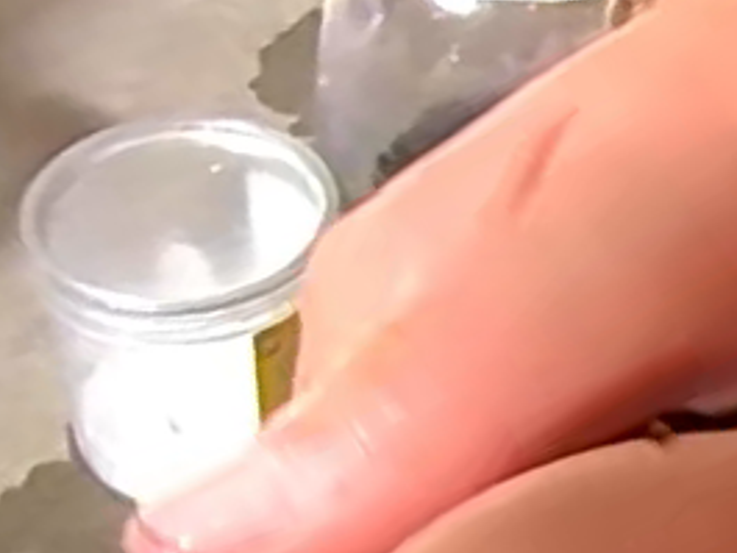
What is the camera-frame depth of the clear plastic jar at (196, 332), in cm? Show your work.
Opposite edges: (146, 120), (146, 502)
Actual span parallel to the image plane ~ 11.3 cm
Apparent span = 502 - 120 = 382 px
Focal length ~ 1590 px
Distance = focal length * actual span / apparent span = 1590 * 11.3 / 382 = 47.0 cm
